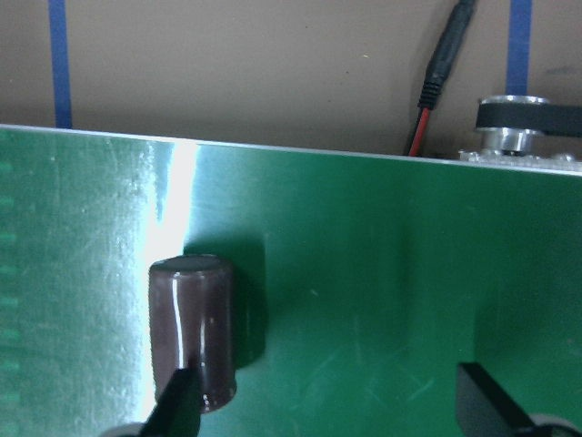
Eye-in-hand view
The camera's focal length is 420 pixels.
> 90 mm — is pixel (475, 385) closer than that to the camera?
No.
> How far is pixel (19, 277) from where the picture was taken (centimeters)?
Approximately 17.9 cm.
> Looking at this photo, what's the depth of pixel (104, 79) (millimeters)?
Approximately 234 mm.
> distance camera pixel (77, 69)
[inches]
Approximately 9.3 in.
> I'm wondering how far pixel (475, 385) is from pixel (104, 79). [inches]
Approximately 9.1 in.
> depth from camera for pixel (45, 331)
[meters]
Approximately 0.181 m.
